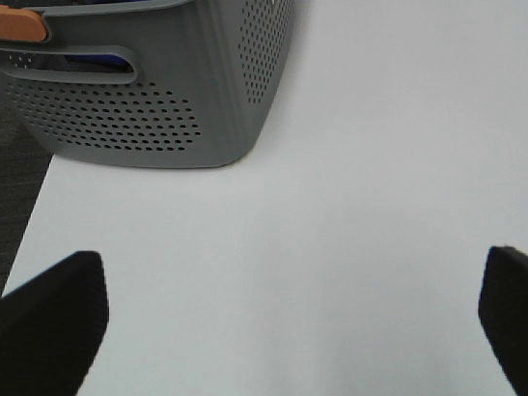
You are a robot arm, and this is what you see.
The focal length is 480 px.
(1) If this picture were projected onto a screen, which side would the orange handle be on for the audience in front: left or right?
Solution: left
(2) Suppose I mirror this picture across its vertical axis. Would the orange handle then appear on the left or right?
Solution: right
